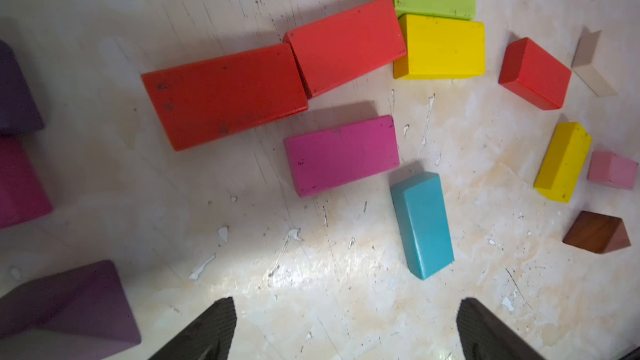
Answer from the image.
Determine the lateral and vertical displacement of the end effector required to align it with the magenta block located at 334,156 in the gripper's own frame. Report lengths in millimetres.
4 millimetres left, 42 millimetres up
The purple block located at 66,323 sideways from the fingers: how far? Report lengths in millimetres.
94 millimetres left
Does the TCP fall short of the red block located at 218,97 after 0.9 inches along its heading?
Yes
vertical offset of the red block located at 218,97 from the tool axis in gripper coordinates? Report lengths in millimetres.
71 millimetres up
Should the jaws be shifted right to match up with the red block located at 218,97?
No
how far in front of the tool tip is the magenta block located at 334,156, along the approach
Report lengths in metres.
About 0.052 metres
